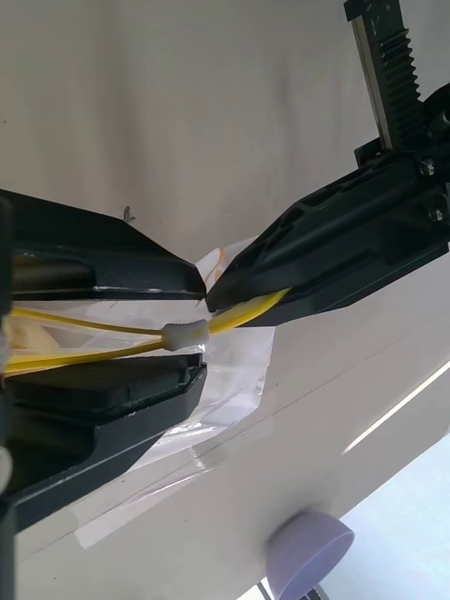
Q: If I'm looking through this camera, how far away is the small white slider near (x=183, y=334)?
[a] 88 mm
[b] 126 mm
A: [a]
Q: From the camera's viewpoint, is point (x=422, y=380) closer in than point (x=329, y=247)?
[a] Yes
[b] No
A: [b]
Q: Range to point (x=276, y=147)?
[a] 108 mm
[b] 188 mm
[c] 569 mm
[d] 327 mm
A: [b]
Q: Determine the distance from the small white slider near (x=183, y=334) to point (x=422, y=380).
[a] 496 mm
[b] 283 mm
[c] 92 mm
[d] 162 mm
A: [a]
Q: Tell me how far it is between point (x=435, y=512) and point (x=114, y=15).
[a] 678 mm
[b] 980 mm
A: [b]
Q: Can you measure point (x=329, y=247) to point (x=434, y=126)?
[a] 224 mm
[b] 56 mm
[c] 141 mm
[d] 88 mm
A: [b]
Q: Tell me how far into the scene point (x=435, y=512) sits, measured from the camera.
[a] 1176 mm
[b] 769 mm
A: [b]
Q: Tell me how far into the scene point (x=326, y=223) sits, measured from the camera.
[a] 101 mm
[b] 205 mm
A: [a]
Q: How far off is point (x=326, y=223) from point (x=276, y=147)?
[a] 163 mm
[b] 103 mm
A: [b]
